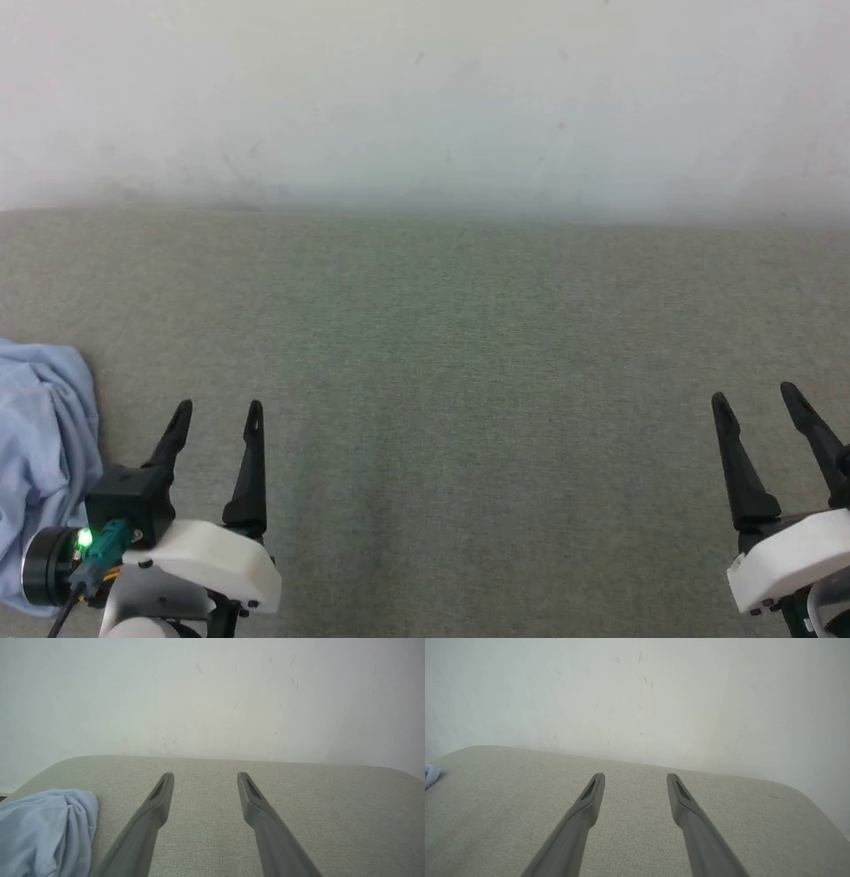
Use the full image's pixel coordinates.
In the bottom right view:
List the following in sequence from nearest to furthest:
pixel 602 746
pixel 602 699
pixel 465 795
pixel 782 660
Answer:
pixel 465 795, pixel 782 660, pixel 602 699, pixel 602 746

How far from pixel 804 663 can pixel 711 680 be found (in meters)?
0.207

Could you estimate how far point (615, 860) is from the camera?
0.217m

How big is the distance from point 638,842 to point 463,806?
33.3 centimetres

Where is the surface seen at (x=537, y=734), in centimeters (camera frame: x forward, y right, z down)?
(66.7, -40.9, -9.5)

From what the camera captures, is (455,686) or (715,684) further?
(455,686)

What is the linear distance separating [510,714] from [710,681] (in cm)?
74.1

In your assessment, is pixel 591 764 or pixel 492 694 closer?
pixel 591 764

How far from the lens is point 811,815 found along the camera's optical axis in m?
0.308

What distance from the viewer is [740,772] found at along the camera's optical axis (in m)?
0.530

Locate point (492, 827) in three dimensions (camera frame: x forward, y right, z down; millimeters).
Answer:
(253, -231, 113)

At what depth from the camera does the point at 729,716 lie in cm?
45.6

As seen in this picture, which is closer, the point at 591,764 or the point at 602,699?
the point at 591,764

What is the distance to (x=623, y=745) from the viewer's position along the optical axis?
0.591m

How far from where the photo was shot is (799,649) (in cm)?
34.5

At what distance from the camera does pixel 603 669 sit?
47.2cm

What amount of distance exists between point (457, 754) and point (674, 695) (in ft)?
2.265

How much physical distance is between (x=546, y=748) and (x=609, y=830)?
1.887 feet

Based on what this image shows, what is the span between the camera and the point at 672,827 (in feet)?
0.868

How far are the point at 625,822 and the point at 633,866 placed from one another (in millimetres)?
71

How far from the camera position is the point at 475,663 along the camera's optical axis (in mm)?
564

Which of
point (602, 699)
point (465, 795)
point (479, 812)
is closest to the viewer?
point (479, 812)

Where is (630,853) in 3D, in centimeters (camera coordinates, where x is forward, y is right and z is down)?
(22.6, -0.9, 13.4)
